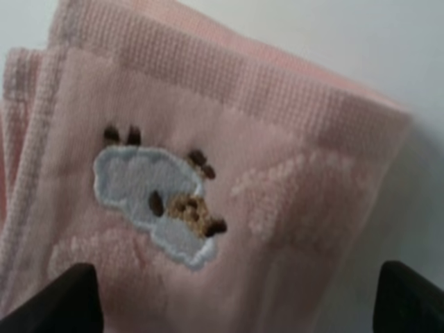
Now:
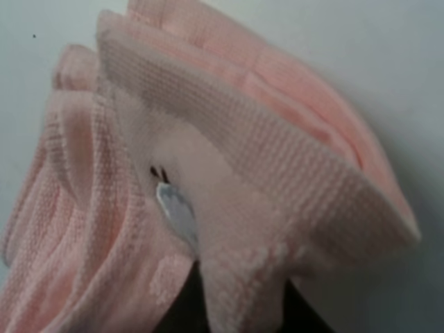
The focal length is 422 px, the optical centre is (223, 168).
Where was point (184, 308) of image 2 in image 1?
on the gripper
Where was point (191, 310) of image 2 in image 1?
on the gripper
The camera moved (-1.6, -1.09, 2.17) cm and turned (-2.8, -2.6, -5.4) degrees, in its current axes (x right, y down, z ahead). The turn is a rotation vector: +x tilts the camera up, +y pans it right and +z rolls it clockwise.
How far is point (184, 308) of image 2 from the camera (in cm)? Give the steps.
Same point in image 1: it moves with the camera, so can't triangulate
Depth ≈ 9.1 cm
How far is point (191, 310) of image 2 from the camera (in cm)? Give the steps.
Same point in image 1: it moves with the camera, so can't triangulate
Depth ≈ 9.0 cm
